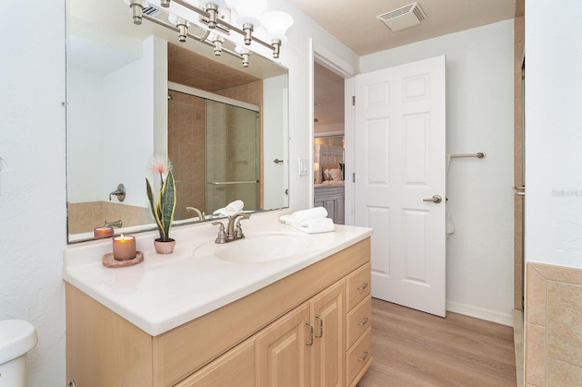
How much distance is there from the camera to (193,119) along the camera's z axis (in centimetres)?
139

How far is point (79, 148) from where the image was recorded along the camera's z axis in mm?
1008

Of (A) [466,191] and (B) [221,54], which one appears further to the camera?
(A) [466,191]

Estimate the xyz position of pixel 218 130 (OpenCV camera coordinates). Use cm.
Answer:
(-36, -31, 151)

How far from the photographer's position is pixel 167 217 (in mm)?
1127

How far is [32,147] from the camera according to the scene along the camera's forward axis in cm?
89

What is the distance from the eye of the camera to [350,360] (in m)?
1.42

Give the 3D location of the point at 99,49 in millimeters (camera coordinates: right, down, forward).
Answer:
(-670, -504, 1057)

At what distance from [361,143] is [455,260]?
1.25m

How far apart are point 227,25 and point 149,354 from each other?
1.33 metres

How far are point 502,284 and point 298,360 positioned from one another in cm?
201

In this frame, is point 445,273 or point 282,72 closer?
point 282,72

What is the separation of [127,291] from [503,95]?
8.76ft

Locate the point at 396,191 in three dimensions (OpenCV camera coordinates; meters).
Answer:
(0.90, -0.02, 2.58)

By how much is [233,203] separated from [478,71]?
2161mm

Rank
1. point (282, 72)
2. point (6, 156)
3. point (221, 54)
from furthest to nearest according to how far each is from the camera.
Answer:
point (282, 72)
point (221, 54)
point (6, 156)

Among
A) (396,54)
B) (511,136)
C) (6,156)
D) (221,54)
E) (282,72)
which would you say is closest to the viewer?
(6,156)

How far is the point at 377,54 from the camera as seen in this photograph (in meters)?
2.80

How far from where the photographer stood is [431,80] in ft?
7.76

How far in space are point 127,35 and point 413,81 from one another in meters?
2.10

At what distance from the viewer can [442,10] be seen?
2063mm

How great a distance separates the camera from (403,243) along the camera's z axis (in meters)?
2.57

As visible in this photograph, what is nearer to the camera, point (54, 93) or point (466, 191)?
point (54, 93)
